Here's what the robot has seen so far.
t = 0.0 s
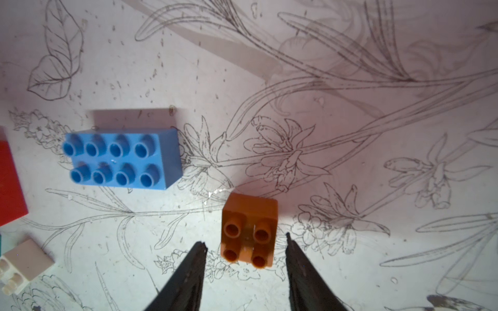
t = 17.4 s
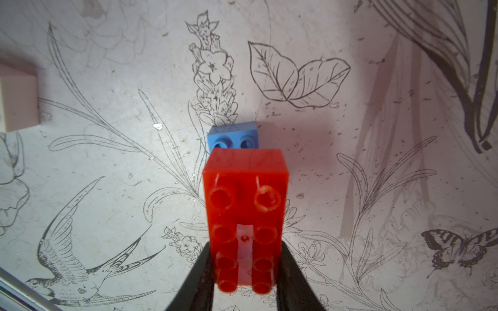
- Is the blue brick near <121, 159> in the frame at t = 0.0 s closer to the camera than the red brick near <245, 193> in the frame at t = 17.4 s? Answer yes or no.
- no
